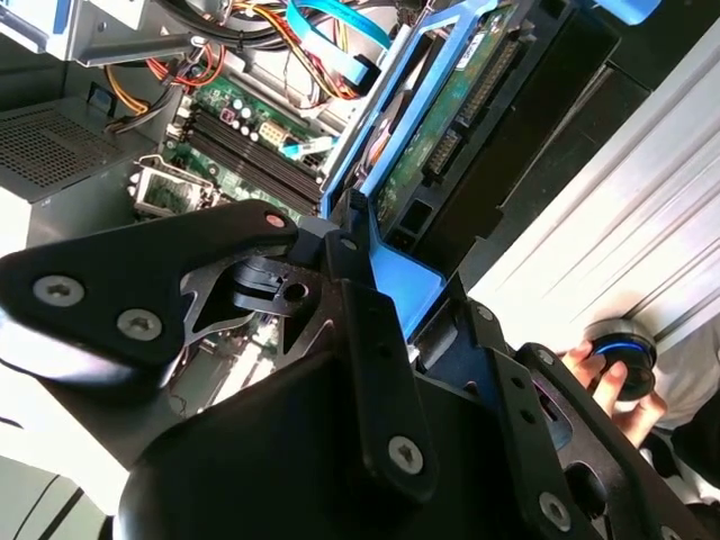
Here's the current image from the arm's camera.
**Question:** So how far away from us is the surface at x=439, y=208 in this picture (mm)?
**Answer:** 131

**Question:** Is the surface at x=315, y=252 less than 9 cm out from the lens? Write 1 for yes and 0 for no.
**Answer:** 0

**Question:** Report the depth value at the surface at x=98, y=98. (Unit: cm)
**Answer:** 41.0

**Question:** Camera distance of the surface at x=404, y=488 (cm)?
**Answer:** 6.0

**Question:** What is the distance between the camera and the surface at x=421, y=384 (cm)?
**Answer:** 9.0

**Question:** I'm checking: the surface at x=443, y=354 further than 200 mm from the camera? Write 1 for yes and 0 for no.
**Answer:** 0

